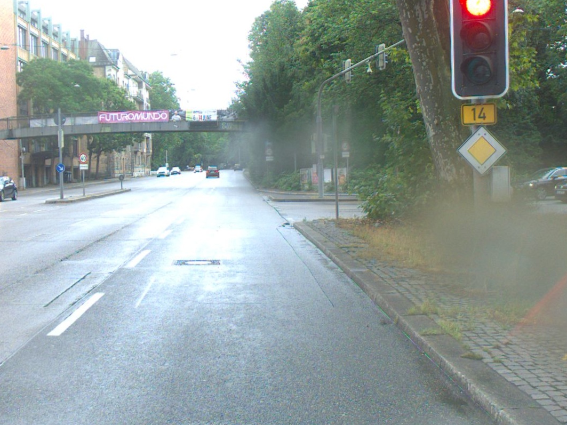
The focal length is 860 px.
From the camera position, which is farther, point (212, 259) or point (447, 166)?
point (447, 166)

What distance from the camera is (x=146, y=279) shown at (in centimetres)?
1243

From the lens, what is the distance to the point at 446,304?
29.3 ft

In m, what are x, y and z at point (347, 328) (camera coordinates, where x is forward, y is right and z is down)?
(8.50, 0.62, 1.08)

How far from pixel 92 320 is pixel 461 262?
611 cm

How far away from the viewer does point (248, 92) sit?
7100 centimetres

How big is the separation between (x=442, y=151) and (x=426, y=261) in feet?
33.3

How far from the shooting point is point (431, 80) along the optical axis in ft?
74.0

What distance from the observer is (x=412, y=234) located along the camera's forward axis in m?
17.4

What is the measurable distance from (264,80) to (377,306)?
5610 cm

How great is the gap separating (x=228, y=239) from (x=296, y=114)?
1653 inches

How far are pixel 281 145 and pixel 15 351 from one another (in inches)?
2163

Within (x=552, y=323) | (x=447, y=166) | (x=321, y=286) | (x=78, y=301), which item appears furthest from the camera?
(x=447, y=166)

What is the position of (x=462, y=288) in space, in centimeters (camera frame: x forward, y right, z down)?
(1046, 213, 86)

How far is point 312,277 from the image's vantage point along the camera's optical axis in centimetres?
1245

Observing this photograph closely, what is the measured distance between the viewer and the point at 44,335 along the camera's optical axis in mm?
7965

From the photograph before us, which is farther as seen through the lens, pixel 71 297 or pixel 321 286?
pixel 321 286

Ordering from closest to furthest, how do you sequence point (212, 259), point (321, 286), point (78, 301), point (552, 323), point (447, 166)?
point (552, 323)
point (78, 301)
point (321, 286)
point (212, 259)
point (447, 166)

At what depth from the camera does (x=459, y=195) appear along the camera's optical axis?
22287 mm

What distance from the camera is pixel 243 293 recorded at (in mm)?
10810

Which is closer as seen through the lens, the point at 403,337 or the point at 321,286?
the point at 403,337

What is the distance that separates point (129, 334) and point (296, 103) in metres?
55.9

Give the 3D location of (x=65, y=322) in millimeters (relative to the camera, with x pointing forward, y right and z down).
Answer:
(8606, -2188, 1059)
